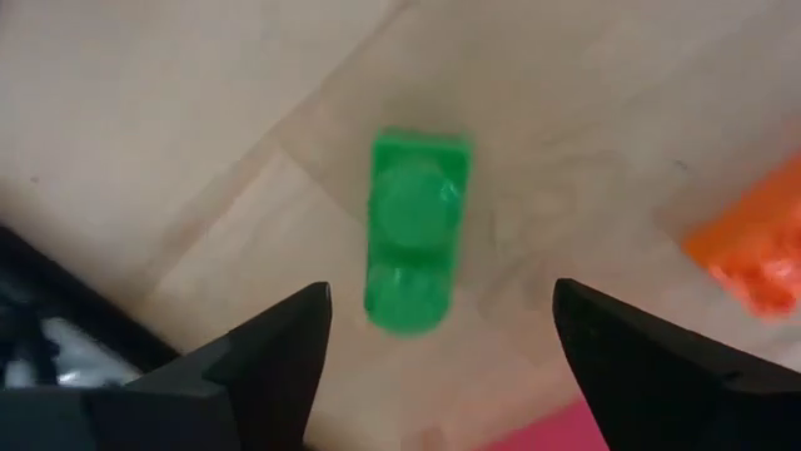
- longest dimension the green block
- 6.1 cm.
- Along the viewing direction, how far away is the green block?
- 11.2 cm.
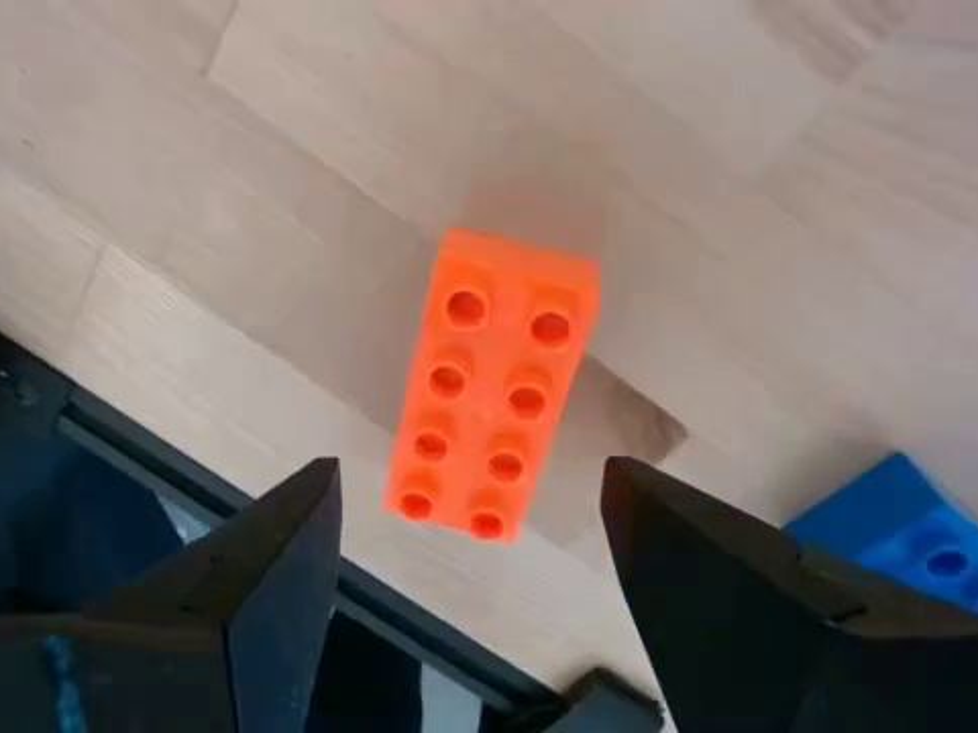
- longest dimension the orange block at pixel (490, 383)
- 6.8 cm.
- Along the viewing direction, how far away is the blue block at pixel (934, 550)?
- 13.6 cm.
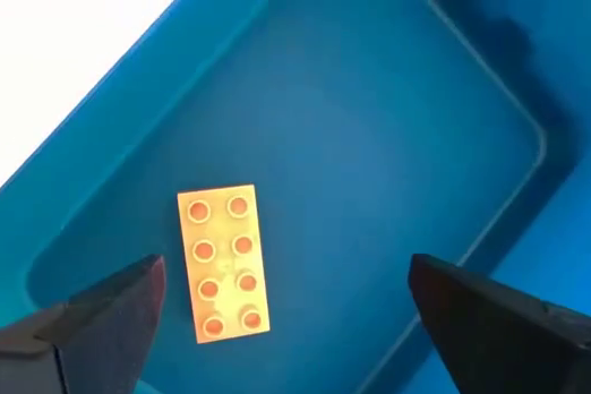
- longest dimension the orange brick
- 6.2 cm.
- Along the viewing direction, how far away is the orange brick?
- 14.8 cm.
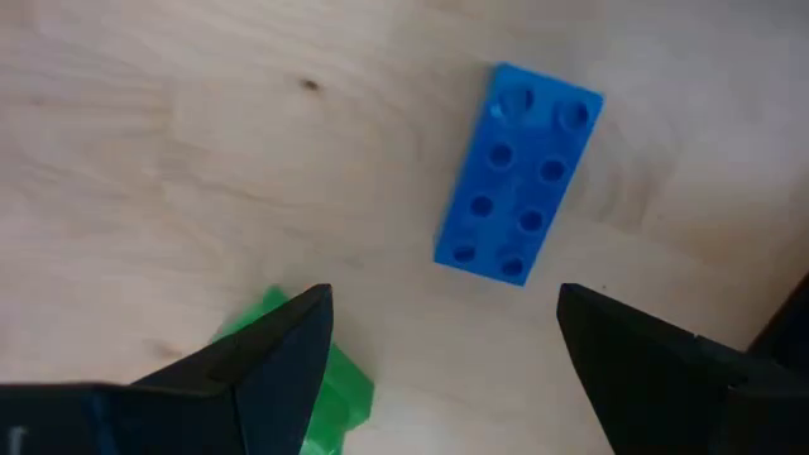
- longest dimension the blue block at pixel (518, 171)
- 6.1 cm.
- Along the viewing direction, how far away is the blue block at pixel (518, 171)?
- 11.8 cm.
